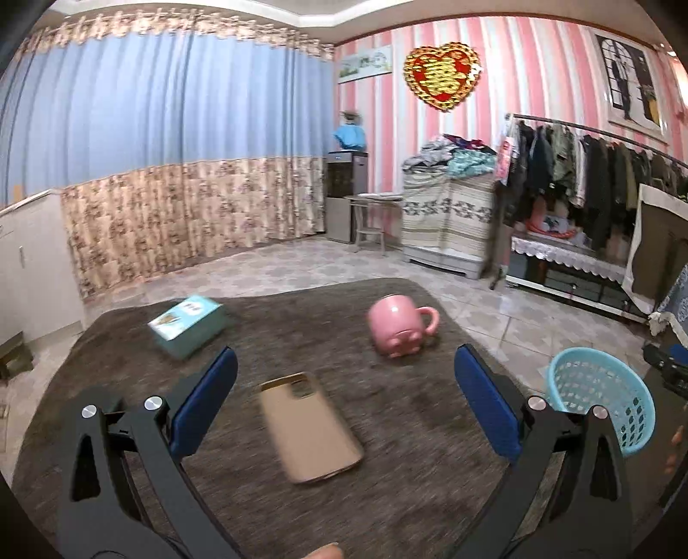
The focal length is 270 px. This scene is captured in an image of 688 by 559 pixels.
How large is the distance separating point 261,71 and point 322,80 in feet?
2.837

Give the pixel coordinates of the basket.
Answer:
(602, 396)

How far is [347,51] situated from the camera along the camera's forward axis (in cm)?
251.4

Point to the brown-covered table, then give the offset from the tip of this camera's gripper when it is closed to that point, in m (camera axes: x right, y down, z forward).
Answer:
(430, 465), offset (0.084, 0.152, 0.071)

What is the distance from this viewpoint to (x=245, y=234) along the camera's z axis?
2.614 meters

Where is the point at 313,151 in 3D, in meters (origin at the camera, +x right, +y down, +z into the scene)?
(-0.360, -1.430, 2.854)

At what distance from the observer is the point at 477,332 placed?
4.229 ft

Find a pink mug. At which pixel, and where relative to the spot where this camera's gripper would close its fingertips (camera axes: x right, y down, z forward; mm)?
[398, 325], offset (73, 34, 221)

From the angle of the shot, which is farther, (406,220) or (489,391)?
(406,220)

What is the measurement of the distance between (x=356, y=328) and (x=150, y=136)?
2.350 metres

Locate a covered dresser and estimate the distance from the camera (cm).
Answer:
[447,215], 196.1 cm

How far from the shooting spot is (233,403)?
0.276m

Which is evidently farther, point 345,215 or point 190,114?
point 345,215

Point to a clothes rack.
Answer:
(594, 172)

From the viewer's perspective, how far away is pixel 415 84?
217.9cm

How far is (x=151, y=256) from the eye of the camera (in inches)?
74.37

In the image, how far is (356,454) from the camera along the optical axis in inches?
8.59

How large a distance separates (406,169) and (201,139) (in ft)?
6.107

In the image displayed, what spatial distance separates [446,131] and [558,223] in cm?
134.8

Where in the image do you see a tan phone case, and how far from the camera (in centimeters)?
(310, 428), 25.0 centimeters

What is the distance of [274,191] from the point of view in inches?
105.79

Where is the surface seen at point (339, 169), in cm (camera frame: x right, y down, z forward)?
(-6.3, -116.8, 281.1)
